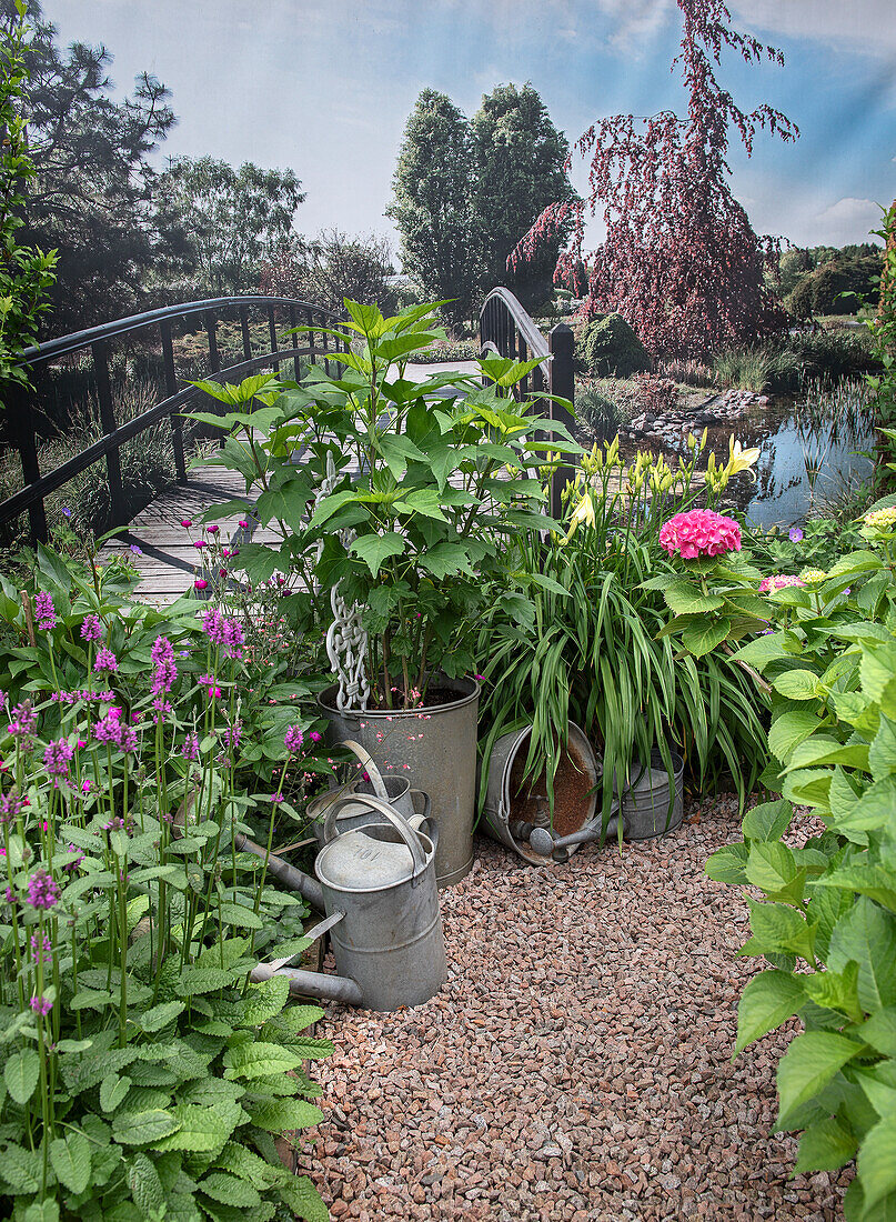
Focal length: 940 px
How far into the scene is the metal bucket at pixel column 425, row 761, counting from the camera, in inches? about 79.9 inches
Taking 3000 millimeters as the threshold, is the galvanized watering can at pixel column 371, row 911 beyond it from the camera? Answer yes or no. no
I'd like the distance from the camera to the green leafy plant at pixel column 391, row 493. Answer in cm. about 181.3 centimeters
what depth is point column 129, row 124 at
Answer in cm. about 271.7 centimeters
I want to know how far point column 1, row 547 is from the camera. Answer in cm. about 252.3 centimeters
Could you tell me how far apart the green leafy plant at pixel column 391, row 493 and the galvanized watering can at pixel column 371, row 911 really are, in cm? about 77.0 centimeters
